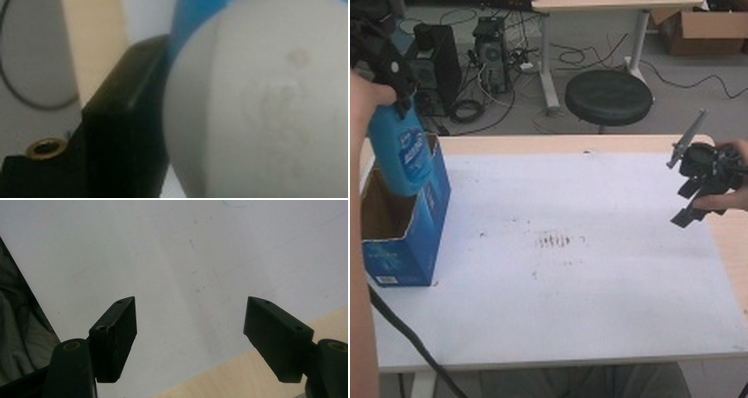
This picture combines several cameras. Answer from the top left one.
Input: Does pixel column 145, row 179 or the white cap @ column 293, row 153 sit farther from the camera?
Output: pixel column 145, row 179
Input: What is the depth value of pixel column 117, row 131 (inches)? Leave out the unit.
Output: 3.0
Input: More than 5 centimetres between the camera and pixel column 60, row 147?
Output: Yes
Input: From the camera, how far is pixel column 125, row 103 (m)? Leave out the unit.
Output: 0.076
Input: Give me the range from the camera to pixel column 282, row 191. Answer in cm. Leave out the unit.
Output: 6.1
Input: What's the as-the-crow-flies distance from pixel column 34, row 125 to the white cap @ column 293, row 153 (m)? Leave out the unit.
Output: 1.383
